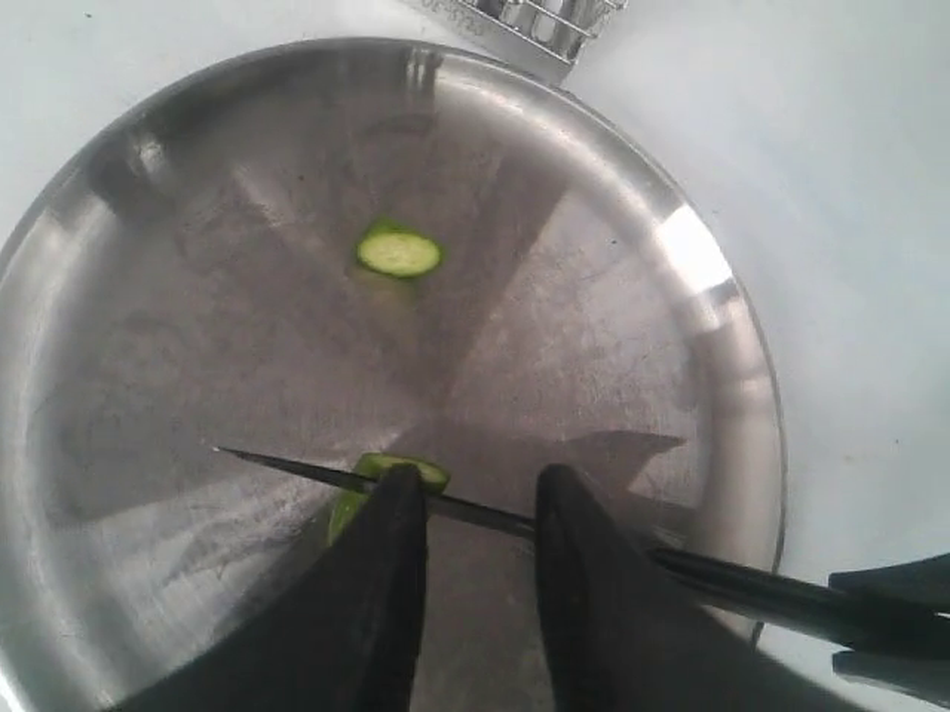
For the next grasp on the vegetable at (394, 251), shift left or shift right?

left

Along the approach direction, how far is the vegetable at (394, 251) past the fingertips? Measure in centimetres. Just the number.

12.9

